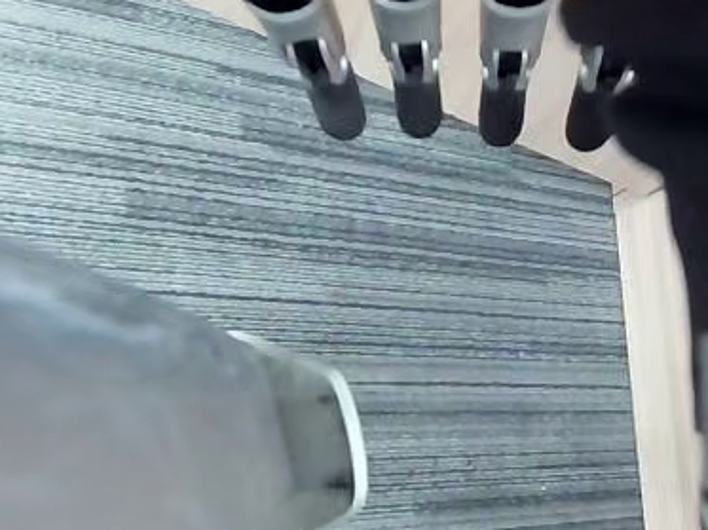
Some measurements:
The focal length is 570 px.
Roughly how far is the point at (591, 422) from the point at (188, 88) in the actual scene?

About 42.8 cm

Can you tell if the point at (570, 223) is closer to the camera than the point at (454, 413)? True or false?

False

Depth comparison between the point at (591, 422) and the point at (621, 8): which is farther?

The point at (591, 422)

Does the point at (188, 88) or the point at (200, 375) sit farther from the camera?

The point at (188, 88)

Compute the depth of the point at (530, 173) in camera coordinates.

About 52.9 cm

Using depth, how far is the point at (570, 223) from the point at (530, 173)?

About 6.1 cm

